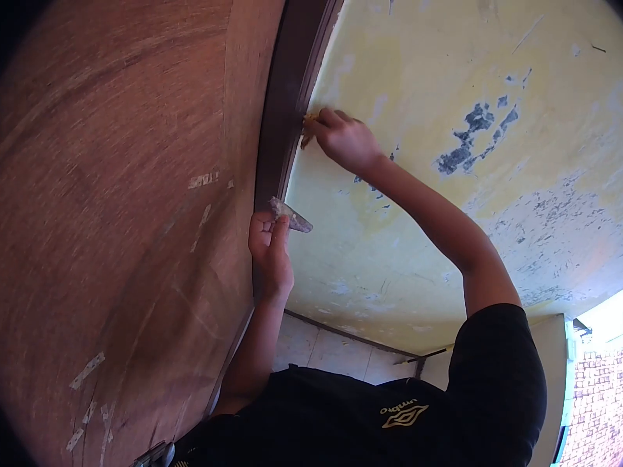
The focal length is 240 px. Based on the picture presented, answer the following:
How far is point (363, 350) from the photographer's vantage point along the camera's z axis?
4.790 feet

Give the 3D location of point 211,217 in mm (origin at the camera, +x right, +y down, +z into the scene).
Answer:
(-180, -29, 405)

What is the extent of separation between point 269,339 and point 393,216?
403 millimetres

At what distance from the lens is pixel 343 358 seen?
138.7 centimetres

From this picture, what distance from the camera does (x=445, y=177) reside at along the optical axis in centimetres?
42.9

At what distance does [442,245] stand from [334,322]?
1.06 meters

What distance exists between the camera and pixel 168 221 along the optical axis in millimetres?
275

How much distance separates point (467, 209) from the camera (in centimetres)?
45.6

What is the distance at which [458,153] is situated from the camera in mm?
377

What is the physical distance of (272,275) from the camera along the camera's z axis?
0.36 meters

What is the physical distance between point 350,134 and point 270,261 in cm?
23.4

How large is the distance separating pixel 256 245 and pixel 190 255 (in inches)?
4.87

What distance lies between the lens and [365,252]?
2.359ft

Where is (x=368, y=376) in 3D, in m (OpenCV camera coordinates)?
(0.362, 0.941, 1.342)

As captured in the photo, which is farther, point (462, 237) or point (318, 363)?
point (318, 363)

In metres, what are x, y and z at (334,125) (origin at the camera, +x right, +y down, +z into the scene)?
(0.034, -0.174, 0.356)

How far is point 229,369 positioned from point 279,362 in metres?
1.05

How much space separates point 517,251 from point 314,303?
3.142 ft

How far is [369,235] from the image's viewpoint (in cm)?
64.9
